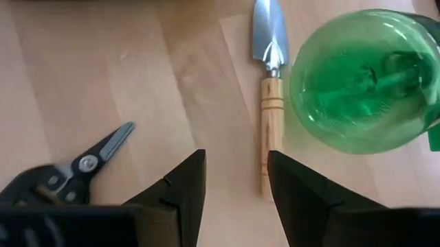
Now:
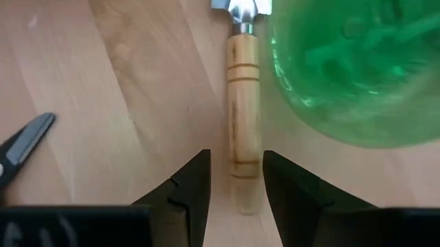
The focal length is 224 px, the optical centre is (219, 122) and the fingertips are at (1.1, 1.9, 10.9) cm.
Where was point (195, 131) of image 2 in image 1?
[236, 141]
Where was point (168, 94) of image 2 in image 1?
[218, 114]
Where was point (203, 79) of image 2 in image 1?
[242, 105]
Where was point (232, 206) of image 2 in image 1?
[263, 198]
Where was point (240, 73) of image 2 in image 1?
[272, 104]
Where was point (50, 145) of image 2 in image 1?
[129, 148]
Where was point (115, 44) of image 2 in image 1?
[182, 76]
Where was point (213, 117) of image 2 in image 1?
[248, 131]
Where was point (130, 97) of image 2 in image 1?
[191, 115]
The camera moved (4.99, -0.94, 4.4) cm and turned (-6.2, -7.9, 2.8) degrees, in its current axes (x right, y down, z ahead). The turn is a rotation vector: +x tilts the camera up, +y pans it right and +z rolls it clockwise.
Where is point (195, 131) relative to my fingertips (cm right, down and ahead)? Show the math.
Match in image 1: (236, 141)
Lens distortion: small
Without the rotation = (236, 141) rotated by (6.2, 7.9, -2.8) degrees = (268, 115)
Disparity in x = 268 - 195 = 73 px
Pixels from centre = 268 - 219 = 49 px
Depth = (focal length * move right - pixels from centre * move ahead) / disparity = (224 * 4.99 - 49 * 4.4) / 73 = (1117.76 - 215.6) / 73 = 902.16 / 73 = 12.4 cm
Right of the camera = (x - centre x) * depth / focal length = (195 - 219) * 12.4 / 224 = -1.3 cm
Down from the camera = (y - centre y) * depth / focal length = (131 - 122) * 12.4 / 224 = 0.5 cm
Offset = (right, down, depth) - fingertips = (-1.3, 0.5, 12.4) - (1.1, 1.9, 10.9) = (-2.4, -1.4, 1.5) cm
Would the fingertips close on that exact spot? no
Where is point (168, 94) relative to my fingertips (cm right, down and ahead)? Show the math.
Match in image 1: (218, 114)
Lens distortion: small
Without the rotation = (218, 114) rotated by (6.2, 7.9, -2.8) degrees = (248, 89)
Disparity in x = 248 - 168 = 80 px
Pixels from centre = 248 - 219 = 29 px
Depth = (focal length * move right - pixels from centre * move ahead) / disparity = (224 * 4.99 - 29 * 4.4) / 80 = (1117.76 - 127.6) / 80 = 990.16 / 80 = 12.4 cm
Right of the camera = (x - centre x) * depth / focal length = (168 - 219) * 12.4 / 224 = -2.8 cm
Down from the camera = (y - centre y) * depth / focal length = (94 - 122) * 12.4 / 224 = -1.6 cm
Offset = (right, down, depth) - fingertips = (-2.8, -1.6, 12.4) - (1.1, 1.9, 10.9) = (-3.9, -3.5, 1.5) cm
Would the fingertips close on that exact spot? no
